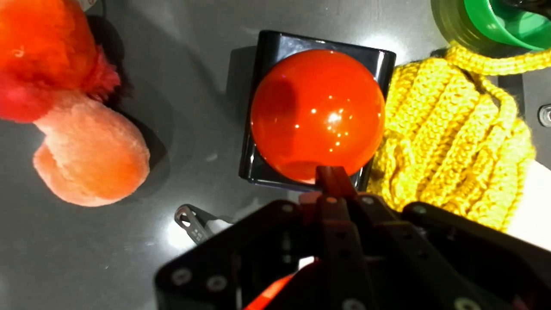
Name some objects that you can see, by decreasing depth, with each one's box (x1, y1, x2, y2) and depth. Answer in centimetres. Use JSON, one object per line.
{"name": "metal measuring spoon", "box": [174, 204, 213, 245], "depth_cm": 32.0}
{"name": "yellow knitted pouch", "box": [367, 46, 551, 231], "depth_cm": 25.1}
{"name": "green plastic cup", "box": [464, 0, 551, 50], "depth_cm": 23.5}
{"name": "orange plush toy", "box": [0, 0, 149, 207], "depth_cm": 23.2}
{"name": "orange plastic object", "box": [251, 50, 384, 184], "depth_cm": 17.7}

